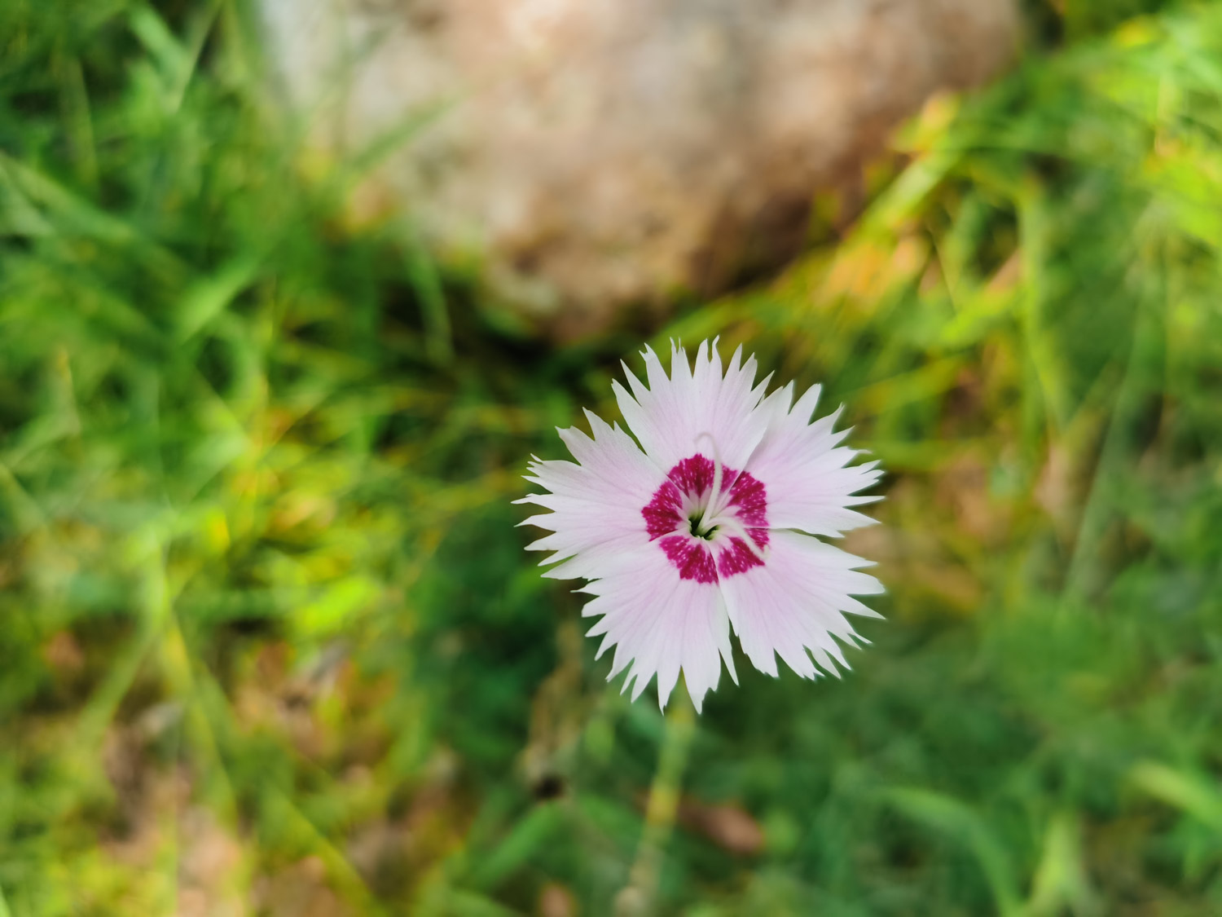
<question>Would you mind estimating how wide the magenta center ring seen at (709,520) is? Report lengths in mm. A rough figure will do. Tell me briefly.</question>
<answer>Looks like 11 mm.</answer>
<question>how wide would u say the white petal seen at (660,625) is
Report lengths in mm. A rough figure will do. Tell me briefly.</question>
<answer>Around 14 mm, I'd say.</answer>
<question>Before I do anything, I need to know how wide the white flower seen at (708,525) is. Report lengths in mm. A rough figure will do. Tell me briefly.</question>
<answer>Around 31 mm across.</answer>
